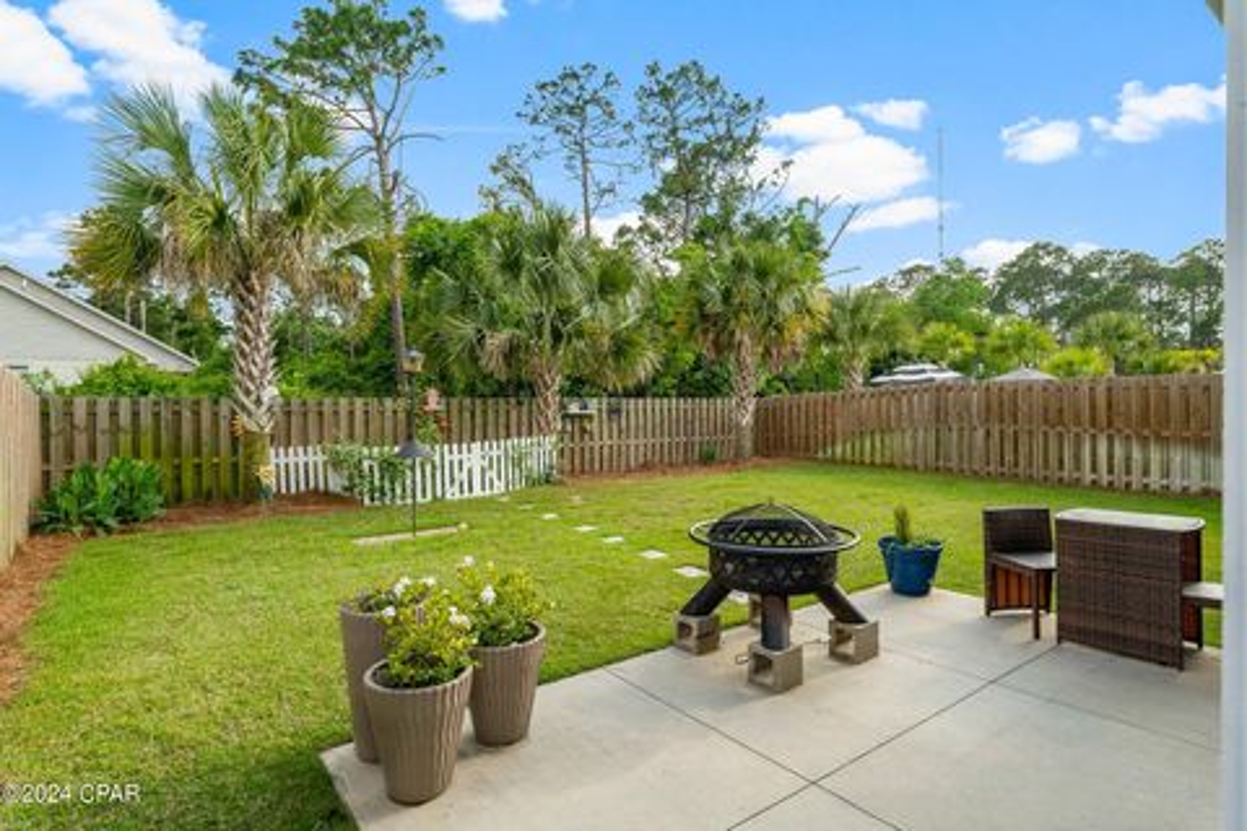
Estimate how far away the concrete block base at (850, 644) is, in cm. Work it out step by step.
Edge pixels: (827, 642), (879, 642)
Physical size ≈ 27.5 cm
Apparent size = 879 - 827 = 52 px
Focal length ≈ 640 px
Depth = focal length * physical size / apparent size = 640 * 27.5 / 52 = 338.5 cm
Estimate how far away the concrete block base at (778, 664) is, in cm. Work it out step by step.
Edge pixels: (747, 667), (803, 667)
Physical size ≈ 27.3 cm
Apparent size = 803 - 747 = 56 px
Depth = focal length * physical size / apparent size = 640 * 27.3 / 56 = 312.0 cm
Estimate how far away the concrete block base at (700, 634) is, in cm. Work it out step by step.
Edge pixels: (675, 634), (721, 634)
Physical size ≈ 25.4 cm
Apparent size = 721 - 675 = 46 px
Depth = focal length * physical size / apparent size = 640 * 25.4 / 46 = 353.4 cm
